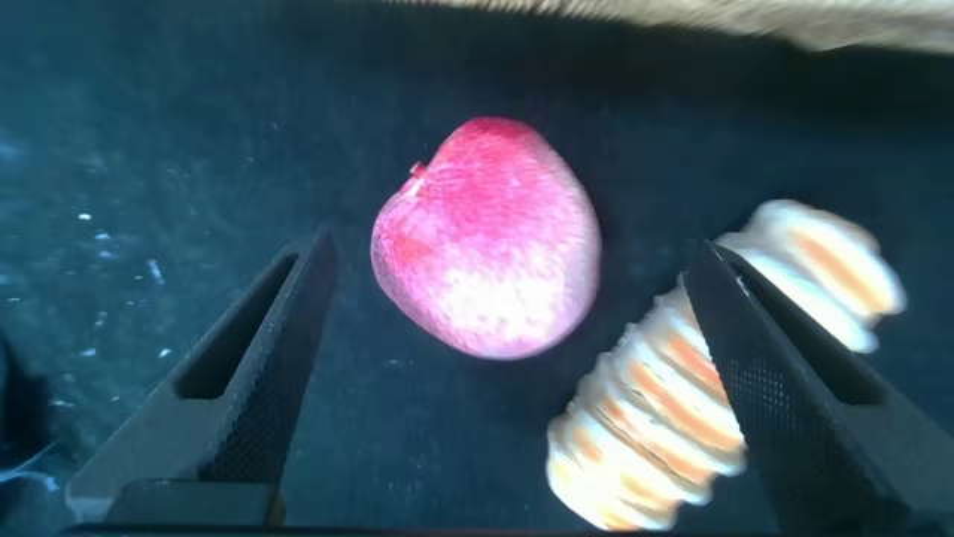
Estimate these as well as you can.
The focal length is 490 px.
A gripper closing on the peach needs an opening of about 6.5 centimeters.
From where the picture was taken, the ridged bread roll is about 16.0 centimeters away.
The peach lies at roughly 12.1 centimeters from the camera.
The straight-line distance between the ridged bread roll @ (x=701, y=403) and the peach @ (x=489, y=237) is 9.7 centimeters.
